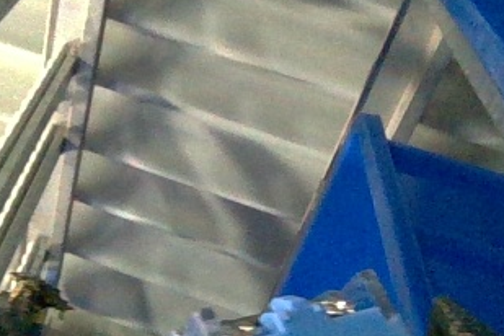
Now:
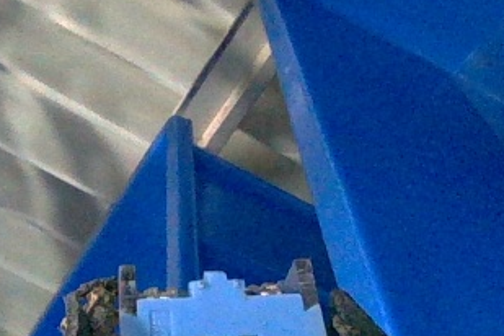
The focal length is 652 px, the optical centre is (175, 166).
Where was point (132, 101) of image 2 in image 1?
[303, 116]
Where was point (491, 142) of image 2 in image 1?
out of view
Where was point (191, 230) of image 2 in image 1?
[404, 222]
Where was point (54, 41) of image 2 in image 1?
[218, 73]
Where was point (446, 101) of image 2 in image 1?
out of view
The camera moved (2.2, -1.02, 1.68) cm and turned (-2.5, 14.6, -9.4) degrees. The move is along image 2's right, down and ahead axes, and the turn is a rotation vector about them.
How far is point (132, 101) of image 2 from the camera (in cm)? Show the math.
Same point in image 1: (303, 116)
Lens distortion: small
With the camera's turn undone = (303, 116) rotated by (2.5, -14.6, 9.4) degrees = (145, 96)
Disparity in x = 145 - 132 = 13 px
Pixels from centre = 145 - 175 = -30 px
Depth = (focal length * move right - pixels from centre * move ahead) / disparity = (652 * 2.2 - (-30) * 1.68) / 13 = (1434.4 - (-50.4)) / 13 = 1484.8 / 13 = 114.2 cm
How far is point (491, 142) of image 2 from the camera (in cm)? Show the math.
Same point in image 1: out of view, so can't triangulate
Depth by eye: about 42.0 cm
